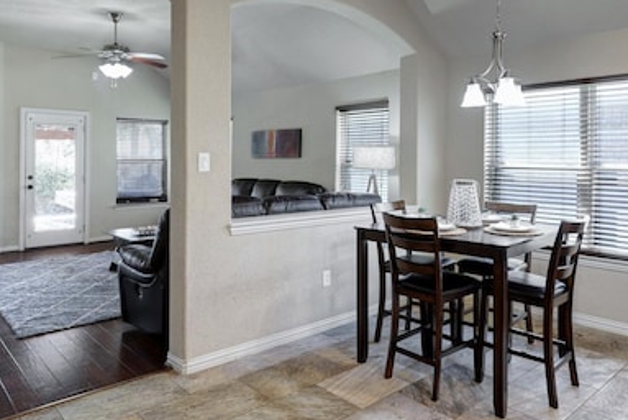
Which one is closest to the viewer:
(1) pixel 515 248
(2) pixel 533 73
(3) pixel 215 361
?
(1) pixel 515 248

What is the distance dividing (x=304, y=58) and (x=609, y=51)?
3.62 m

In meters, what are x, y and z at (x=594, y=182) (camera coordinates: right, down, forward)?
(2.31, -0.23, 3.87)

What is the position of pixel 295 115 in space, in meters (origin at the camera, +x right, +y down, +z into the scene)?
(-0.26, -1.40, 7.01)

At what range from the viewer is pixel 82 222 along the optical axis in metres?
7.74

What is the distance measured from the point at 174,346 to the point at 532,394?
7.22 feet

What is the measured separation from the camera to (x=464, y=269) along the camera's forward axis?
344 cm

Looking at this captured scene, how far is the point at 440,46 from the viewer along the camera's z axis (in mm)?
4521

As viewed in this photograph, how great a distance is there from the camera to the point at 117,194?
26.7 ft

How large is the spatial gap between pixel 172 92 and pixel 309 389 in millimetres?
2015

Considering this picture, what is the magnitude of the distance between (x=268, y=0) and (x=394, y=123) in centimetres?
264

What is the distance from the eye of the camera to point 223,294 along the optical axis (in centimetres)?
334

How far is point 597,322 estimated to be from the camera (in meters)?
3.88

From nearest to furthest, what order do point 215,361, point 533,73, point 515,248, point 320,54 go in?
1. point 515,248
2. point 215,361
3. point 533,73
4. point 320,54

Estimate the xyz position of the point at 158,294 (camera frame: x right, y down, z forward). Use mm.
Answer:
(-1131, 599, 3713)

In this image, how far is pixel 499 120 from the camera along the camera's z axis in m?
4.41

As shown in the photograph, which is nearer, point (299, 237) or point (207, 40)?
point (207, 40)

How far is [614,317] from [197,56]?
3.66m

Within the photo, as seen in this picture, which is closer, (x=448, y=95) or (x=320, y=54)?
(x=448, y=95)

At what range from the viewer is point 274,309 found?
3639 millimetres

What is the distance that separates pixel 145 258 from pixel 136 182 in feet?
16.2

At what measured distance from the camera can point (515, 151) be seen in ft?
14.2

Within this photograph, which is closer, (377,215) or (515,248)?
(515,248)
